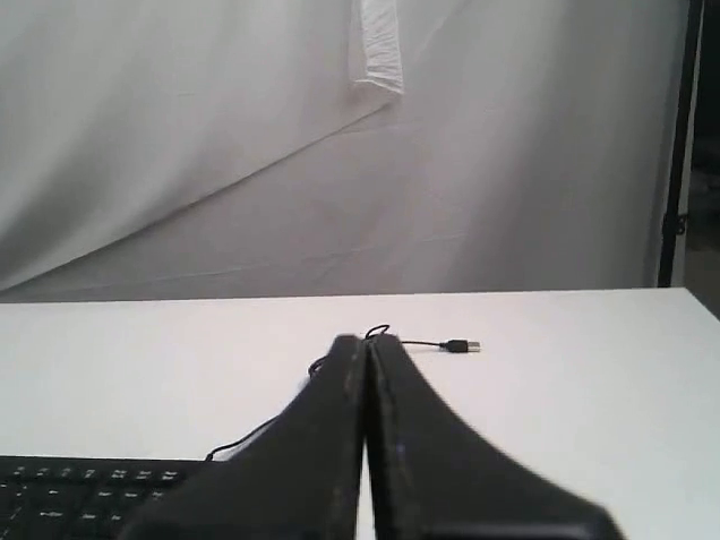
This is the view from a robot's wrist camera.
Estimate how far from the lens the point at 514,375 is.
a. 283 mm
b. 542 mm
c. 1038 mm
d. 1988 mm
b.
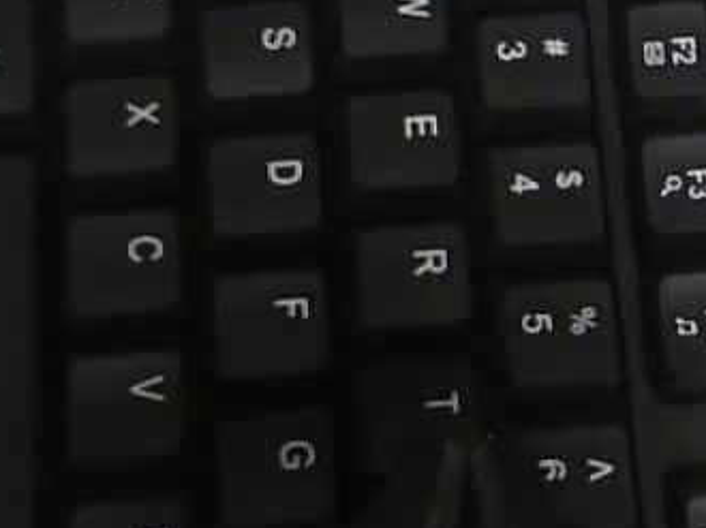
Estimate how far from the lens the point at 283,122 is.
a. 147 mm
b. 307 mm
a.
